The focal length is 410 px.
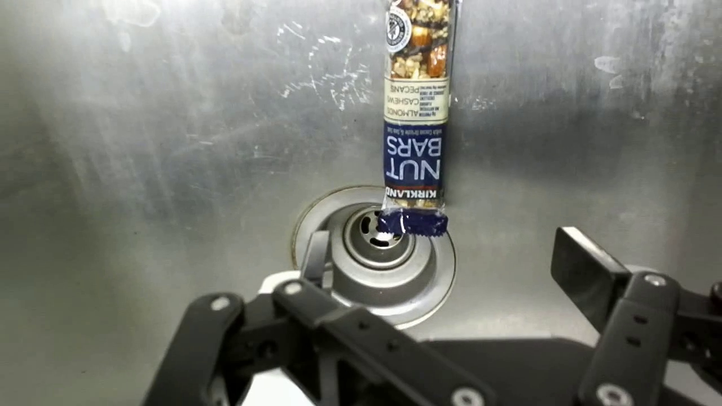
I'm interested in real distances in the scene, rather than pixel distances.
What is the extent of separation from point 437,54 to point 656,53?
107 millimetres

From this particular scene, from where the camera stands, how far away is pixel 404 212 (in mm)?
244

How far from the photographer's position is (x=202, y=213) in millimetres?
286

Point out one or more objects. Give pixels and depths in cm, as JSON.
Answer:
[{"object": "nut bar", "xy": [417, 141], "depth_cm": 22.2}, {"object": "drain", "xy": [379, 260], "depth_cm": 31.5}]

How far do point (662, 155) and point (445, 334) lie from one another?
0.576 feet

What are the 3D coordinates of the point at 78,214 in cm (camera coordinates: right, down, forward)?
(-19.0, 1.1, 27.4)

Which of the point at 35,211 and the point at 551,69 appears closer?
the point at 551,69

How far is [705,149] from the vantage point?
0.22 meters

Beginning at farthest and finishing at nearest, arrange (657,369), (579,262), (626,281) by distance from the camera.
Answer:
(579,262), (626,281), (657,369)

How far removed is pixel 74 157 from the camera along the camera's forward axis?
0.861ft

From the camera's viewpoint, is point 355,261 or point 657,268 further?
point 355,261

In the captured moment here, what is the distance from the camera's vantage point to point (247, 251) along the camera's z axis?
296 mm

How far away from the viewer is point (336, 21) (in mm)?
222

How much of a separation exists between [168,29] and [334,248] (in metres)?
0.18

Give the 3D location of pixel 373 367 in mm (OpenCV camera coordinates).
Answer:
(2, 33, 80)

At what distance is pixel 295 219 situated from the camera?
11.08 inches

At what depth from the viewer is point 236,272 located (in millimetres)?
304

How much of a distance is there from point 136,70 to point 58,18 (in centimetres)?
5.0
